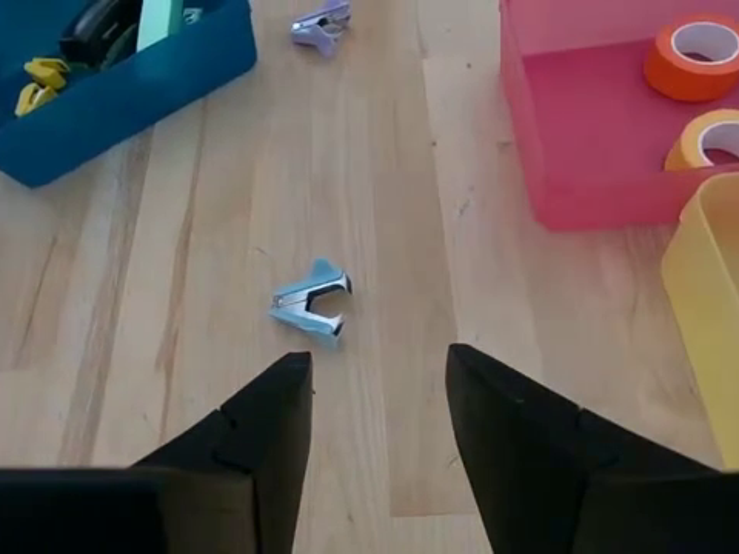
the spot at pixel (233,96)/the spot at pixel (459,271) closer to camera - the spot at pixel (459,271)
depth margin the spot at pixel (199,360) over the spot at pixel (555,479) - 25.8 cm
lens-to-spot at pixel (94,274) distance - 36.3 cm
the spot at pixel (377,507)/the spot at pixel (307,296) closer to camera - the spot at pixel (377,507)
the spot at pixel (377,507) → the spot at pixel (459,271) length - 15.4 cm
